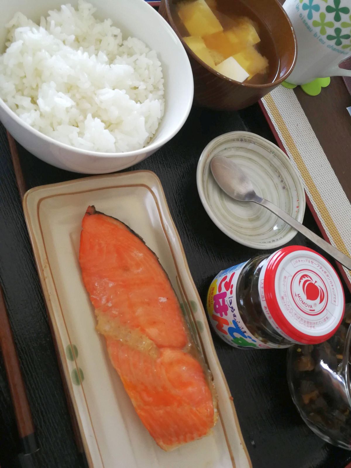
estimated depth of the colorful jar label near <230, 310> - 282 mm
estimated depth of the small round dish near <264, 184> - 361 mm
estimated depth of the red jar cap near <302, 295> - 255 mm
estimated depth of the glass jar near <277, 300> - 247 mm
estimated depth of pixel <280, 46> - 342 mm
estimated depth of pixel <266, 387> - 307 mm
pixel <232, 216> depth (from camera) - 342 mm
depth of pixel <225, 168> - 340 mm
